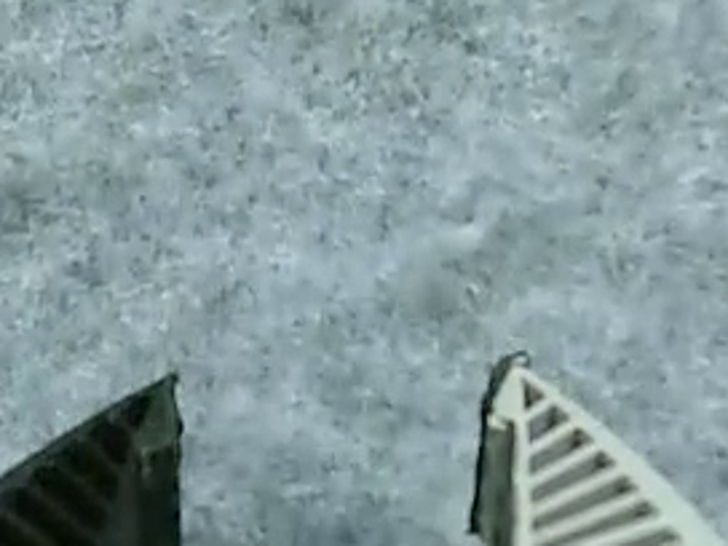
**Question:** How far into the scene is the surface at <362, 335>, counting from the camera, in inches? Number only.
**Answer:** 5.4

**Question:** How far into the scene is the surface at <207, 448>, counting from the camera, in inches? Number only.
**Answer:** 5.4

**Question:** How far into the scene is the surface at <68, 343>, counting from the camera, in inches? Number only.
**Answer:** 5.5

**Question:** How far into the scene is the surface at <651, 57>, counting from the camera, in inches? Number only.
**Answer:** 5.5

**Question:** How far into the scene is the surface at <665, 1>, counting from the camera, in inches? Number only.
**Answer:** 5.5

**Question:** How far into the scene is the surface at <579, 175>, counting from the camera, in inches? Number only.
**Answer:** 5.5

